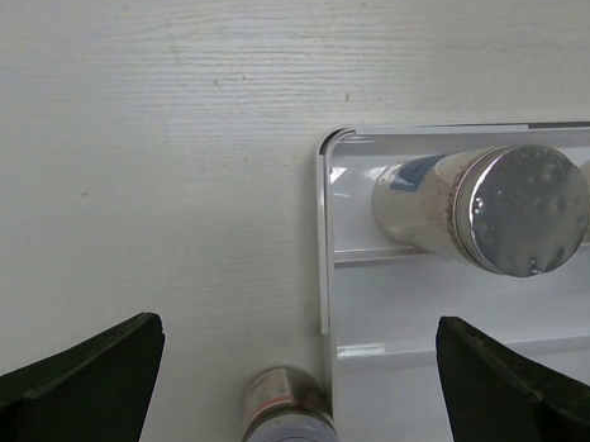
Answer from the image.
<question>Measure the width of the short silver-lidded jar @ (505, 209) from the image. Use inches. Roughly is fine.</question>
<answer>2 in</answer>
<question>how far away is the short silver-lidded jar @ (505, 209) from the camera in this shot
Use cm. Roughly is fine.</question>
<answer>21 cm</answer>
